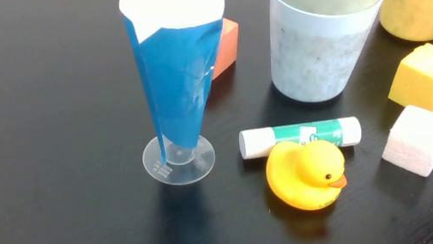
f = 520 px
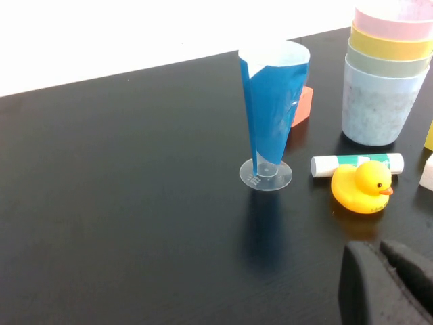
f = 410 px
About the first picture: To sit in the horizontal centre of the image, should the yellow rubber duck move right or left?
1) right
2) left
2
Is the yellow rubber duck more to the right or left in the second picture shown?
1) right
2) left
1
